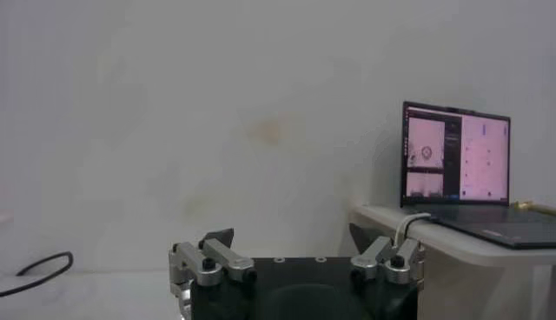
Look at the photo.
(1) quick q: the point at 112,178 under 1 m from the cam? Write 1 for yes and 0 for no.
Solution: 1
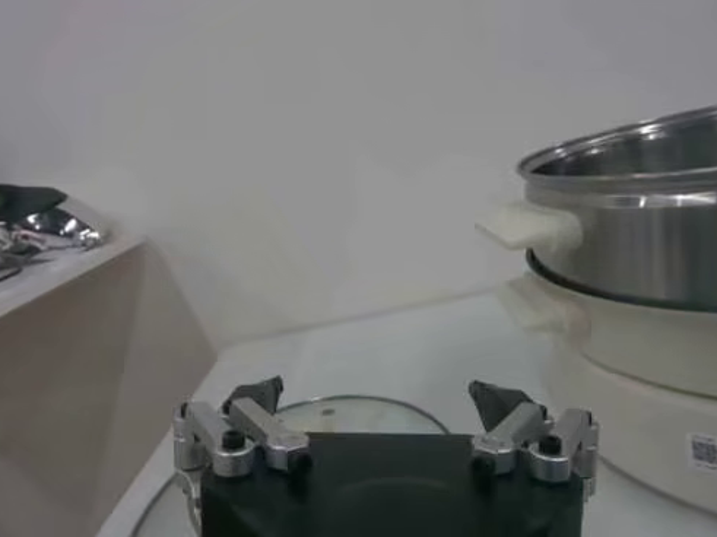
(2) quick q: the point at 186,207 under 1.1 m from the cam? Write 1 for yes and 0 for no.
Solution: 1
